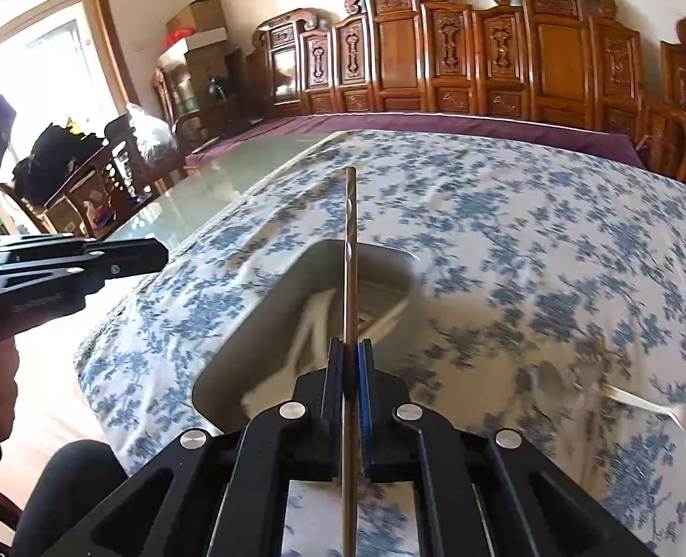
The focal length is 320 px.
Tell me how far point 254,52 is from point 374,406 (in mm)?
2143

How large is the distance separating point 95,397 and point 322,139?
745 mm

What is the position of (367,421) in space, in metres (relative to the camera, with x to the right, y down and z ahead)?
(0.006, 0.038, 0.078)

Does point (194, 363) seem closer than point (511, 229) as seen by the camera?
Yes

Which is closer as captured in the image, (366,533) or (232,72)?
(366,533)

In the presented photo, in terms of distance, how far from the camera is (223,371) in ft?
0.805

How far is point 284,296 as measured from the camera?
301mm

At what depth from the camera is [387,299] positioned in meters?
0.314

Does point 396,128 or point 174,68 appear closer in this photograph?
point 396,128

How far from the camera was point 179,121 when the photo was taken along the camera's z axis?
1.462m

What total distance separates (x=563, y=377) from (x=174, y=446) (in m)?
0.270

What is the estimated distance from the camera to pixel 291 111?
64.37 inches

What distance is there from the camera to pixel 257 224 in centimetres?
49.7

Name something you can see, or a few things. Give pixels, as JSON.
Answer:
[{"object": "dark wooden chopstick", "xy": [350, 233]}]

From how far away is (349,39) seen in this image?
1.222 metres

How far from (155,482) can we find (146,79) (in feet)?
8.011

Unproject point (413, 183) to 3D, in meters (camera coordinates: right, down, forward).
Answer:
(0.113, -0.153, 0.487)

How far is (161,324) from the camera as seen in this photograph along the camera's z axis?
13.91 inches
